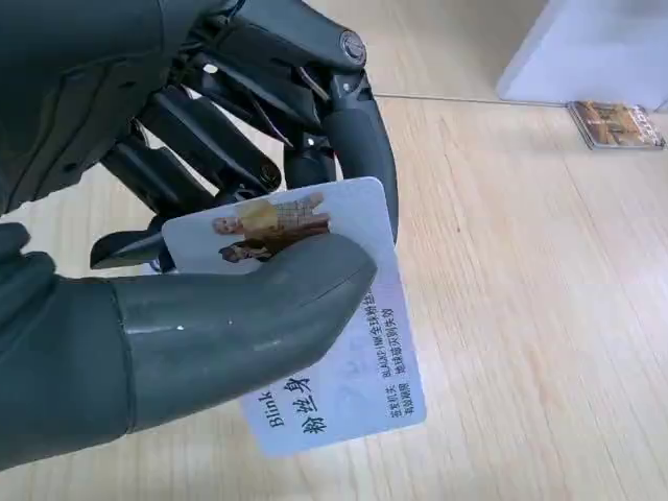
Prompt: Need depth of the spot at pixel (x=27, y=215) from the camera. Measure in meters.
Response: Roughly 0.260 m

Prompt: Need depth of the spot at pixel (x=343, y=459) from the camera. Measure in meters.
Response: Roughly 0.229 m

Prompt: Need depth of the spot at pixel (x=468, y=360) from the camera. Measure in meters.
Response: Roughly 0.275 m

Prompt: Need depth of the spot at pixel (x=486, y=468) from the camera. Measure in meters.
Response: Roughly 0.245 m

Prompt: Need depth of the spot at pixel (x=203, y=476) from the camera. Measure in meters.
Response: Roughly 0.212 m

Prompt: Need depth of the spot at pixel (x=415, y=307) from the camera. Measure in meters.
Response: Roughly 0.285 m

